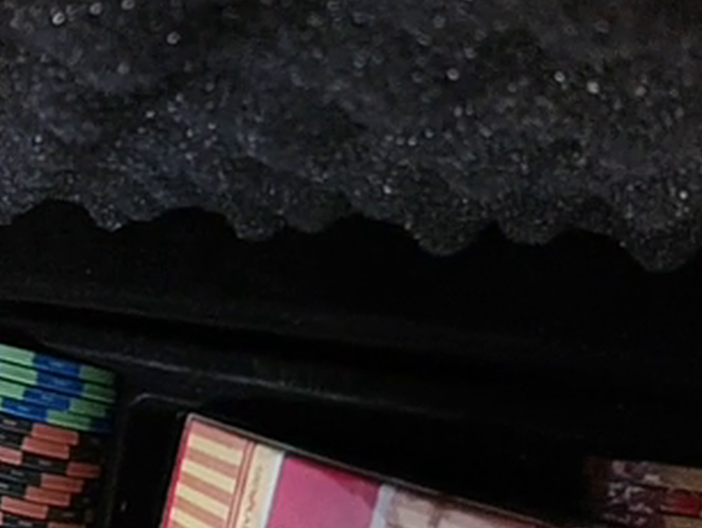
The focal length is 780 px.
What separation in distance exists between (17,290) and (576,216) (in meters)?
0.122

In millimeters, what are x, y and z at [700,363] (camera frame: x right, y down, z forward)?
(50, 14, 104)

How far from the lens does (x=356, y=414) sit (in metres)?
0.129

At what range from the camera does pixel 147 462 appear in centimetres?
16.2

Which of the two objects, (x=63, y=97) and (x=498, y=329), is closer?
(x=63, y=97)

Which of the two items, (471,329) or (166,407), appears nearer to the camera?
(471,329)

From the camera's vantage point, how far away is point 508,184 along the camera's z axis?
86mm

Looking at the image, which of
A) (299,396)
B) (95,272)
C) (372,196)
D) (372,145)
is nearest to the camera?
(372,145)

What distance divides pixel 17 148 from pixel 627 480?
96 mm

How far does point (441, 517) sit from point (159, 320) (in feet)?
0.237

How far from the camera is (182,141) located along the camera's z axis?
86mm

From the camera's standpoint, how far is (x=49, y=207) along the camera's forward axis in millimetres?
157

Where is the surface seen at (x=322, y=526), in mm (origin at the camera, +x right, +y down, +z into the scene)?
(-4, 39, 112)

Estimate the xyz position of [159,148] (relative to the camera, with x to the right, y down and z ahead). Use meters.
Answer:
(-0.022, -0.014, 0.089)

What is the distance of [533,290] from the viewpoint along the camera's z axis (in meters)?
0.115

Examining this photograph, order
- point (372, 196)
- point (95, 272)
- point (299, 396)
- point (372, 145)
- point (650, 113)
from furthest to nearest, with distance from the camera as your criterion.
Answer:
point (95, 272) → point (299, 396) → point (372, 196) → point (372, 145) → point (650, 113)

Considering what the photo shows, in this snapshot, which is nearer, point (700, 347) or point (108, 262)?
point (700, 347)

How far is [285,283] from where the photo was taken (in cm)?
13.4

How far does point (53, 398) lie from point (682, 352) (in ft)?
0.400

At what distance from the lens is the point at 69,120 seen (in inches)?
2.84

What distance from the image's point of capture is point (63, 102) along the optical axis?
6.9 cm

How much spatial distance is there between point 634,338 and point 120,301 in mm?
96

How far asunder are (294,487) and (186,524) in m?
0.030
